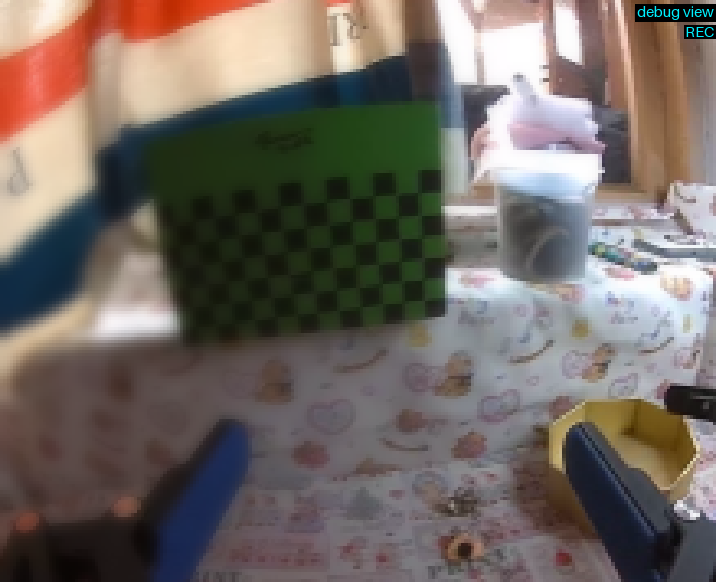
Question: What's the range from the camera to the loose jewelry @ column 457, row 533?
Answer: 234 millimeters

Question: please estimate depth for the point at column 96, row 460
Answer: 293 millimeters

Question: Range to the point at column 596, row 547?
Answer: 191 millimeters

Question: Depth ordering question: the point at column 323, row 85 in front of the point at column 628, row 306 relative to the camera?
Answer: no

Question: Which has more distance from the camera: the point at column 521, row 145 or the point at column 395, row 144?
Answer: the point at column 521, row 145

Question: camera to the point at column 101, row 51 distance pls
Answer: 189 millimeters

